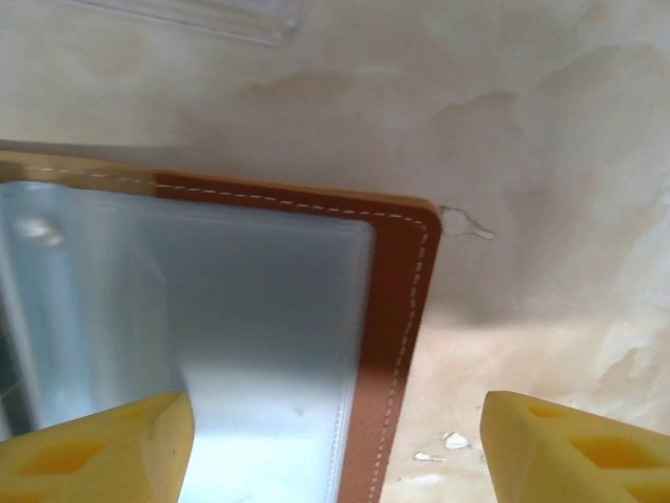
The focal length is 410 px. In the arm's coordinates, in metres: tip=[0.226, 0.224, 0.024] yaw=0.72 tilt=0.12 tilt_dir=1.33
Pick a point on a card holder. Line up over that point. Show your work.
Card holder: at (393, 314)
Spot straight below the gripper: (333, 379)
Gap right in the image ≈ 0.014 m
Gap up in the image ≈ 0.018 m
Image right, in the arm's axes = (cos(yaw), sin(yaw)) = (cos(0.72), sin(0.72)) = (0.752, 0.659)
Image up, in the arm's axes = (-sin(yaw), cos(yaw)) = (-0.659, 0.752)
Move = gap right × image right + gap up × image up = 0.014 × (0.752, 0.659) + 0.018 × (-0.659, 0.752) = (-0.001, 0.023) m
Goal = tip + move = (0.226, 0.224) + (-0.001, 0.023) = (0.225, 0.247) m
Distance to move = √((-0.001)² + 0.023²) = 0.023 m
Lined up before moving (within 0.02 m)? 0.023 ≥ 0.02, so no
